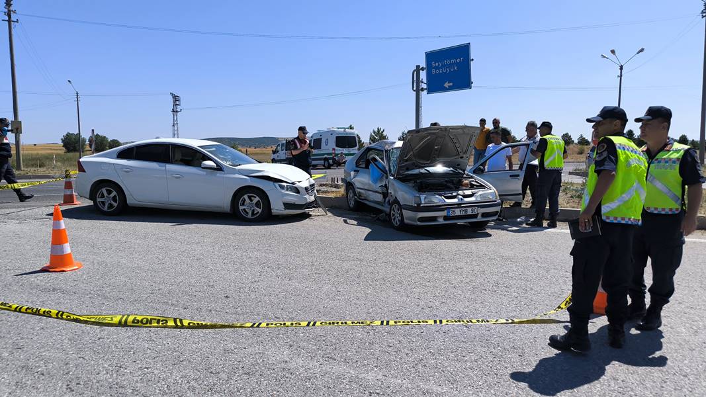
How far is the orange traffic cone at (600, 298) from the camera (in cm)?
419.5
